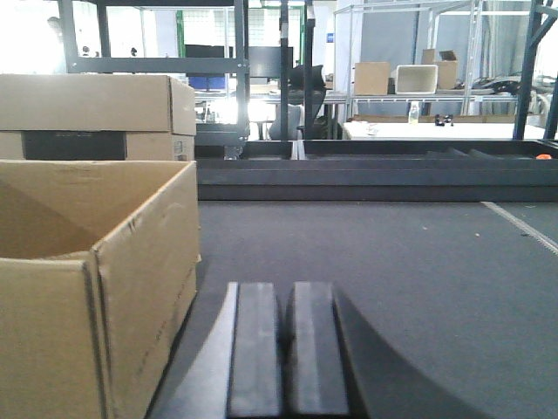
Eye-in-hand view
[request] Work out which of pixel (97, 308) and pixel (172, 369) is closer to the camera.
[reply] Pixel (97, 308) sits closer.
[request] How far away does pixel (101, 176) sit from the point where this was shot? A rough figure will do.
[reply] Looks like 59 centimetres.
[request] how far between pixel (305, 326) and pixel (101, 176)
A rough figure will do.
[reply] About 56 centimetres apart.
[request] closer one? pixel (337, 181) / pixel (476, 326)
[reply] Pixel (476, 326) is closer to the camera.
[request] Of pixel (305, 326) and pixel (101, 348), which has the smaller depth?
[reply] Pixel (305, 326) is nearer.
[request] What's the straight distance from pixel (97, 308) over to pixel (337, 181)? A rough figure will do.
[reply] Roughly 76 centimetres.
